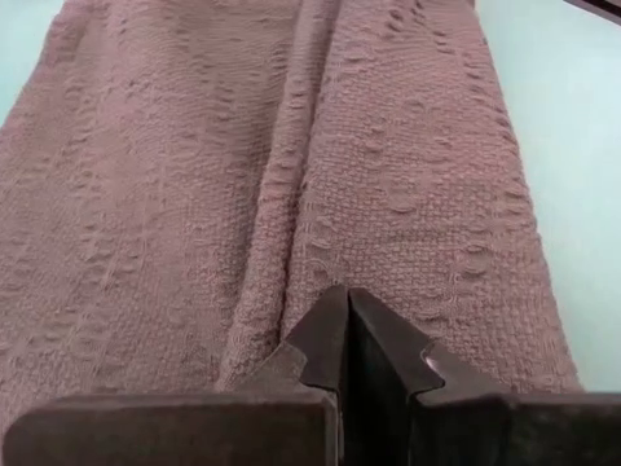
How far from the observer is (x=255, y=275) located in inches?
4.93

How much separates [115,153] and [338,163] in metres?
0.09

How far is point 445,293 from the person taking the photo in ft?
0.38

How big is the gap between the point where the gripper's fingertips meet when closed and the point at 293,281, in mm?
18

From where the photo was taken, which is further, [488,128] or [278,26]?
[278,26]

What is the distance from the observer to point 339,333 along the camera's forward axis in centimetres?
8.0

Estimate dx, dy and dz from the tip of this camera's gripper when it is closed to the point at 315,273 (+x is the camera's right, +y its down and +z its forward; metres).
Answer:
(-0.008, -0.009, 0.008)

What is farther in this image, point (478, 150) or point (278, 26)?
point (278, 26)

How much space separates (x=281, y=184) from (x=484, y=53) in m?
0.10

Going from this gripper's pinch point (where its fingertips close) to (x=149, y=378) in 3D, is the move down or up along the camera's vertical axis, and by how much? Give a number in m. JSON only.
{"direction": "down", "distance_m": 0.023}

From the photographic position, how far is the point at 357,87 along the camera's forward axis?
149 mm

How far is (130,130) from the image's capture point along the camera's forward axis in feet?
0.56

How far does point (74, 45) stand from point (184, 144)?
9.3cm

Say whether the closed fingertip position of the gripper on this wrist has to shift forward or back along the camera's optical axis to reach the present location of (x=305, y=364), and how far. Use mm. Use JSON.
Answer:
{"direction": "back", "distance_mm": 43}

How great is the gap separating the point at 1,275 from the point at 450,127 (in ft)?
0.54

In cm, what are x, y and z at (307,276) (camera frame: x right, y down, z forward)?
(-0.1, 1.2, 11.7)

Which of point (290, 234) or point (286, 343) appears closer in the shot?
point (286, 343)

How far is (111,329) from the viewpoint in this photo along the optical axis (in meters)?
0.13

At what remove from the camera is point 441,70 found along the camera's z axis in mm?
159

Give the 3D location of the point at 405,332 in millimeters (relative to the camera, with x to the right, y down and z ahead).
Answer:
(18, 19, 80)

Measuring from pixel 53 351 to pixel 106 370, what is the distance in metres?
0.02

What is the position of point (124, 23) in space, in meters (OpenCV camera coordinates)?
(-0.088, -0.099, 0.197)

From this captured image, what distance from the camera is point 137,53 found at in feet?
0.62

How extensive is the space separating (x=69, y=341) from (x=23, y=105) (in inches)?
4.55

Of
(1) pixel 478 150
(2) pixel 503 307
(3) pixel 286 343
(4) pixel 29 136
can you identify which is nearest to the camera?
(3) pixel 286 343

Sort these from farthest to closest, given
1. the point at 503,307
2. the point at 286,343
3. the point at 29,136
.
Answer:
the point at 29,136, the point at 503,307, the point at 286,343

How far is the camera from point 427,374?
0.207ft
